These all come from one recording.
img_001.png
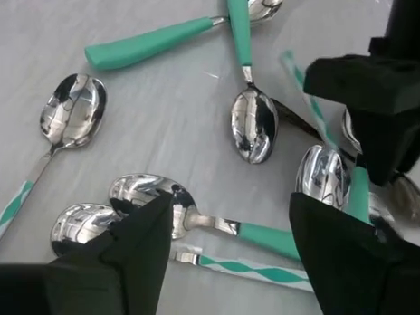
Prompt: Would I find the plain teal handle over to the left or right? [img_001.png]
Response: left

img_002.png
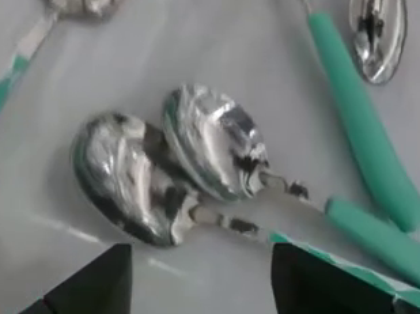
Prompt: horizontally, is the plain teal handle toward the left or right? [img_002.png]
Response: right

